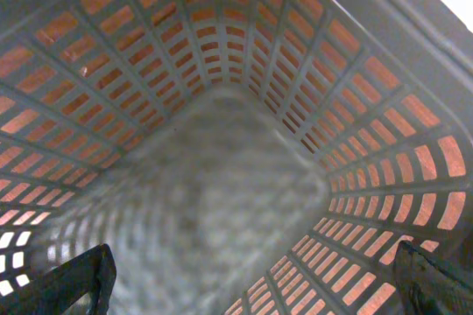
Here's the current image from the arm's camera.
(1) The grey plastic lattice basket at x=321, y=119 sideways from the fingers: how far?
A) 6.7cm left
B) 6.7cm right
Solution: B) 6.7cm right
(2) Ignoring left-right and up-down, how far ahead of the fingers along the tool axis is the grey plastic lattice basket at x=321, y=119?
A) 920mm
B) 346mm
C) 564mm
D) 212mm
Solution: D) 212mm
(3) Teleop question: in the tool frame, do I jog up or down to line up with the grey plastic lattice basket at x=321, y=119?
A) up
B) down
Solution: B) down
